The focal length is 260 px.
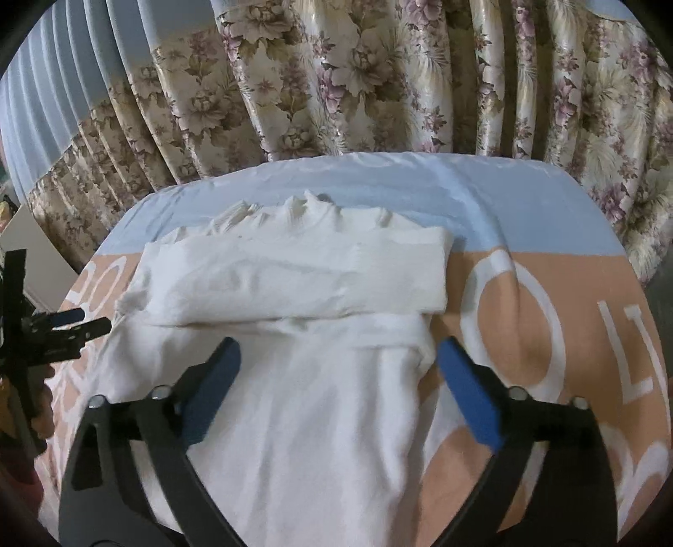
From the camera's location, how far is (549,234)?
0.748 ft

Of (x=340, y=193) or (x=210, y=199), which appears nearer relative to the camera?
(x=340, y=193)

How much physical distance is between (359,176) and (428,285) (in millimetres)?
237

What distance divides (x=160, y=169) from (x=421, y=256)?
0.902 m

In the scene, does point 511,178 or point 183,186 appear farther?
point 183,186

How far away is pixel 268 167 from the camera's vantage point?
0.464m

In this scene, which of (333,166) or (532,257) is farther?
(333,166)

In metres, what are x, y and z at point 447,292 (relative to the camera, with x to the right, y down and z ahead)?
(0.098, 0.020, 0.214)

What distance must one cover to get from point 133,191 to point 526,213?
3.920 ft

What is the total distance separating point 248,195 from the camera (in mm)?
404

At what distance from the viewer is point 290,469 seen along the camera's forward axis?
0.444 feet

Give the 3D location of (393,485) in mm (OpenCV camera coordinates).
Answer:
(34, 131, 113)

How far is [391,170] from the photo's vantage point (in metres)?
0.369

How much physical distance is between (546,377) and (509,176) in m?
0.299

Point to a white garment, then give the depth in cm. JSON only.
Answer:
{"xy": [303, 278], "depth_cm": 23.4}

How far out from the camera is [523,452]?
0.132 ft

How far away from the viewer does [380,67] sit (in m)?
0.466

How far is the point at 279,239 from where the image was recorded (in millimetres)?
299
